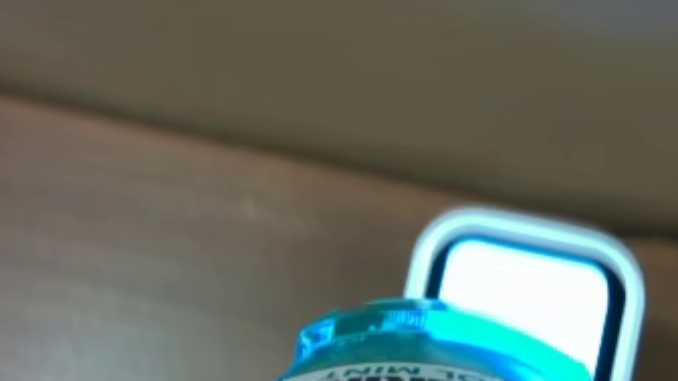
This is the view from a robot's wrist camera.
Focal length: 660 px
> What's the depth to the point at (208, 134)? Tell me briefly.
About 15.8 inches from the camera.
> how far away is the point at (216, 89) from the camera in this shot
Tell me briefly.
I'd estimate 14.2 inches.
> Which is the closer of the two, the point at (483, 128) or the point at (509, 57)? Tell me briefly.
The point at (509, 57), I think.
